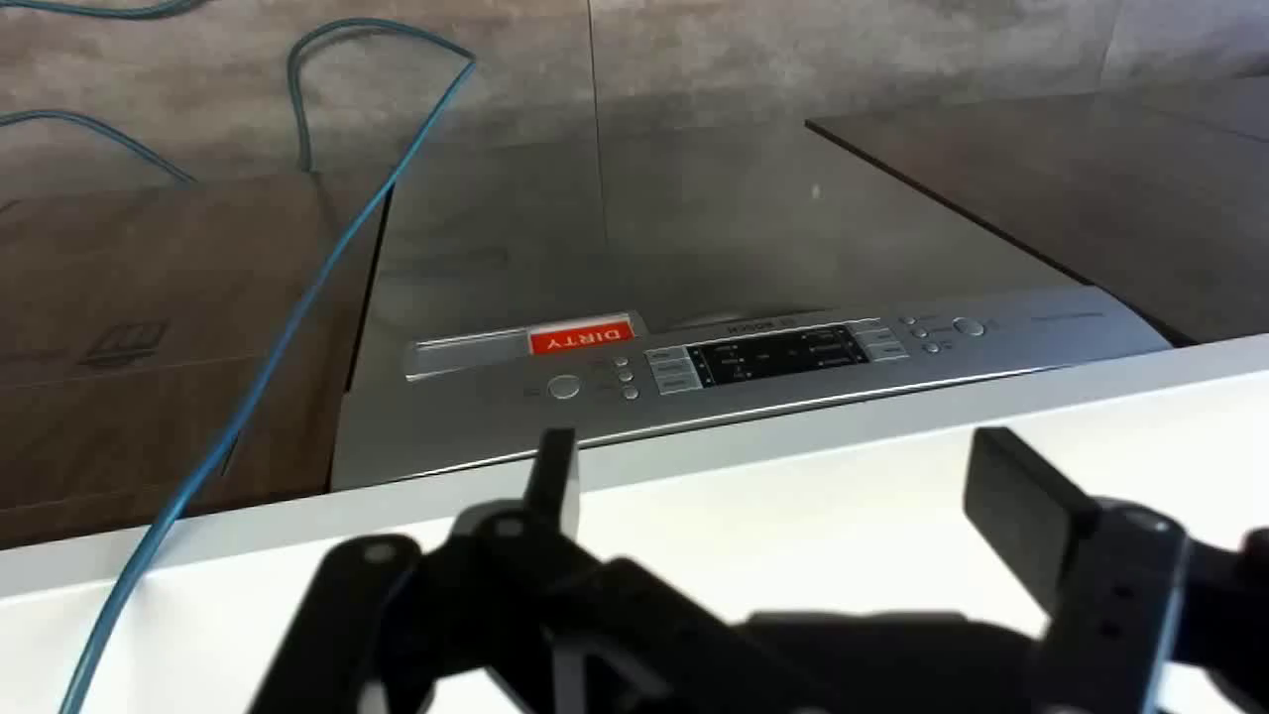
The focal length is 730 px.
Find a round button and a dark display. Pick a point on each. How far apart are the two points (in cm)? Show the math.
Round button: at (566, 385), depth ≈ 48.3 cm
Dark display: at (804, 350), depth ≈ 50.9 cm
Gap in the image plane ≈ 16.5 cm
Depth gap = 50.9 - 48.3 = 2.6 cm
Total distance = √(gap in the image plane² + depth gap²) = √(16.5² + 2.6²) = 16.7 cm
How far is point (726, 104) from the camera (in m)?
1.17
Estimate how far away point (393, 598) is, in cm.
9.8
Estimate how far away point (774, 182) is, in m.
0.86
